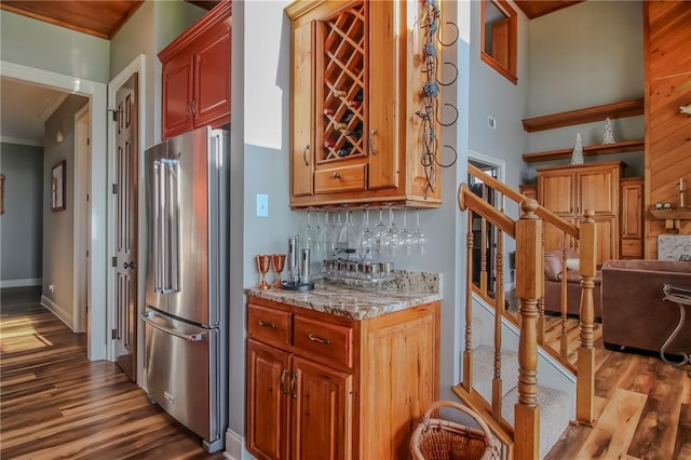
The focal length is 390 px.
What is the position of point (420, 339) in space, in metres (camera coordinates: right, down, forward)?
(0.34, 0.50, 1.76)

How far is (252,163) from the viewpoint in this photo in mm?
2066

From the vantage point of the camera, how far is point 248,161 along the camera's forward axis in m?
2.05

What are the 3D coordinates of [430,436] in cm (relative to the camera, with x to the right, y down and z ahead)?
(36, 88, 166)

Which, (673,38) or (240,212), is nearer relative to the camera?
(240,212)

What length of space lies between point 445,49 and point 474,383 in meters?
1.64

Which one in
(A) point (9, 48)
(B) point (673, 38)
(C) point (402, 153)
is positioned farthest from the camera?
(B) point (673, 38)

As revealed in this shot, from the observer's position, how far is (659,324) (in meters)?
3.47

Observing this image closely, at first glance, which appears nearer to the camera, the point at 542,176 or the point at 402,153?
the point at 402,153

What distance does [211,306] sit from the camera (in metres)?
2.09

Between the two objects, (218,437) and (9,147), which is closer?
(218,437)

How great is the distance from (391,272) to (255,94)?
119 cm

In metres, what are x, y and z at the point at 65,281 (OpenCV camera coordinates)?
(-3.46, 0.63, 4.81)

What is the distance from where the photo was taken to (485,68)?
573 centimetres

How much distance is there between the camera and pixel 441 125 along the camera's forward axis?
6.09 feet

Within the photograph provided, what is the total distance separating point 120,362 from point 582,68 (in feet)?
26.2

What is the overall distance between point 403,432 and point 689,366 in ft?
10.1

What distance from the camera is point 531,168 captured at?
7.38 m

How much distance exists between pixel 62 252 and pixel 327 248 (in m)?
4.37

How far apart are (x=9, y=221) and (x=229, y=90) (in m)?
7.47

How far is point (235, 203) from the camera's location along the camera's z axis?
2074mm

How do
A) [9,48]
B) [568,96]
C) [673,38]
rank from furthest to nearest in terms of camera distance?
[568,96] > [673,38] > [9,48]

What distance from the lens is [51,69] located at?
329 cm
